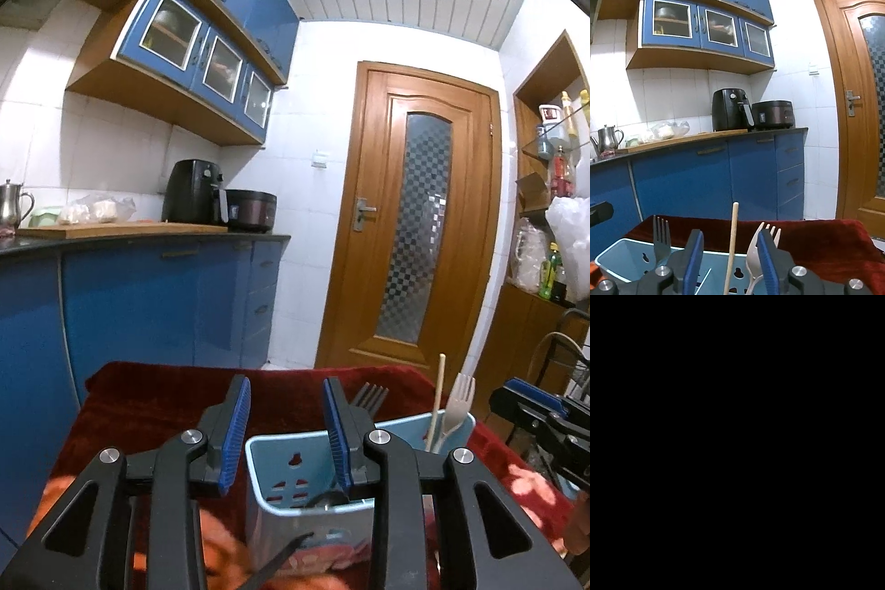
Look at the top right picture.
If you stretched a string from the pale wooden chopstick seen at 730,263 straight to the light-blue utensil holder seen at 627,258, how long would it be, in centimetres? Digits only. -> 14.5
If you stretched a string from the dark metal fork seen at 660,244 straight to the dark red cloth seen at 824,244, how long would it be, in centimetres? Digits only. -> 29.1
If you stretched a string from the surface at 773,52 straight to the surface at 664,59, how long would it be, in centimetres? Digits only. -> 91.2
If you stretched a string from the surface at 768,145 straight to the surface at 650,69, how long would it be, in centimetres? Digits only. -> 92.4
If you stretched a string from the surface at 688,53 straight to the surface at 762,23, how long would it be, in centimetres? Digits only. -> 80.4
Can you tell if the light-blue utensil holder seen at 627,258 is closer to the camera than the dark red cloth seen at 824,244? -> yes
